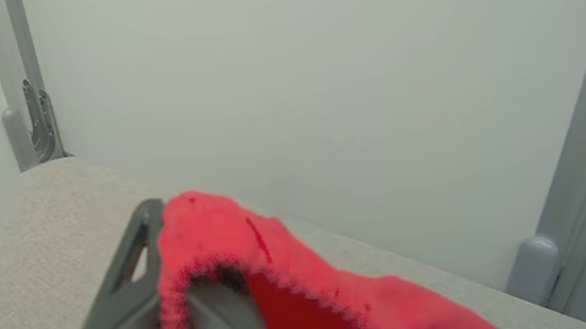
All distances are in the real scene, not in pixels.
The vector from pixel <222, 39> to pixel <142, 117> has a length of 25 centimeters.
Between pixel <51, 235> and pixel <439, 159>, the lens is nearest to pixel <51, 235>.
The segment joining pixel <321, 54> and pixel <439, 159> has a length of 19 centimeters.
Looking through the camera, pixel <222, 39> is about 76 centimeters away.
For pixel <321, 54> versus pixel <23, 105>, the deeper object is pixel <23, 105>.
Measured from the camera, pixel <142, 117> is 92 centimeters away.
From where the picture was taken, pixel <478, 140> is about 66 centimeters away.
